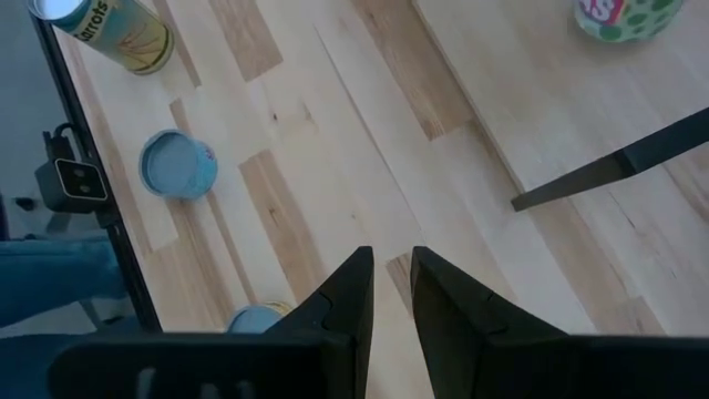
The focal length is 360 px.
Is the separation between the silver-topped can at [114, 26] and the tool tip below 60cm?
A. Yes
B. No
A. Yes
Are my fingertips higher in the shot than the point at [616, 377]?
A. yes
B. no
A. yes
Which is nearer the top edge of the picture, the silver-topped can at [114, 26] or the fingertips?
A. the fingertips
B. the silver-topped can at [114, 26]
B. the silver-topped can at [114, 26]
